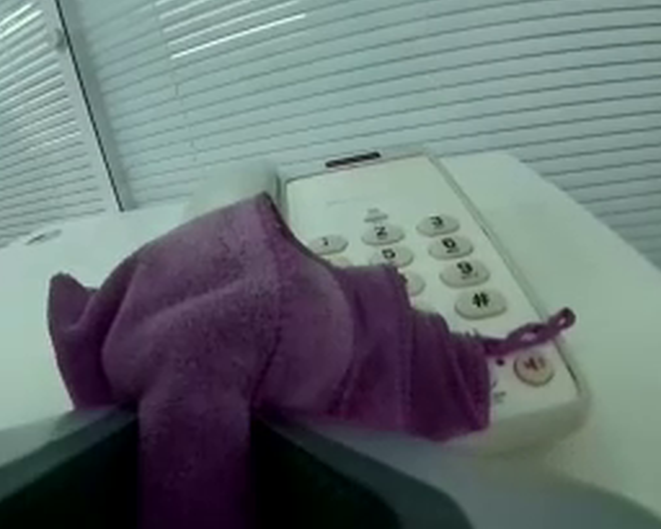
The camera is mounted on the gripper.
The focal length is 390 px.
### Of the spot at pixel (163, 517) and the spot at pixel (466, 9), which lies nearer to the camera? Reply in plain English.
Looks like the spot at pixel (163, 517).

### Determine the additional camera distance of the spot at pixel (419, 181) over the spot at pixel (507, 445). Give it in metres. Reply in plain English.
Looks like 0.112 metres.

### Where in the image can you see a purple cloth?
(251, 331)

